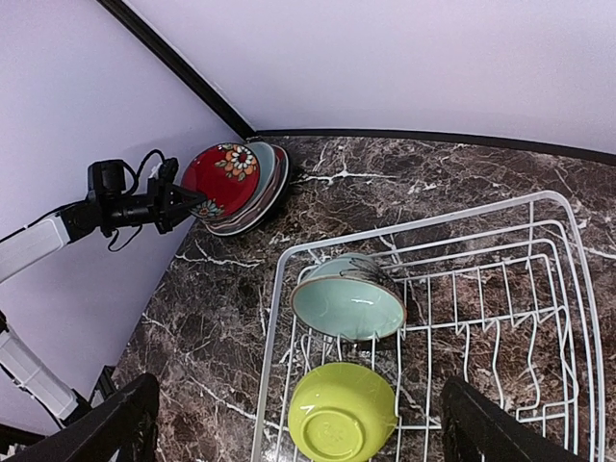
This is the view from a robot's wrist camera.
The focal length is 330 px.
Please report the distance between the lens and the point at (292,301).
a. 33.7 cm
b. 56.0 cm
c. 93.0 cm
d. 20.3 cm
a.
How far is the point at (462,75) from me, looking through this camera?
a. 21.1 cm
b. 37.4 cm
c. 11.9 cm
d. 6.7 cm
b.
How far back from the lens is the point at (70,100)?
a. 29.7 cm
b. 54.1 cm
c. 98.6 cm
b.
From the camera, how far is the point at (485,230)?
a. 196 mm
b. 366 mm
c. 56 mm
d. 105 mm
b.
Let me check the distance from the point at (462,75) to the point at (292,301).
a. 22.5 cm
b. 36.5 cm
b.
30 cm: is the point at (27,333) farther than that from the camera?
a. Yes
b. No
a.
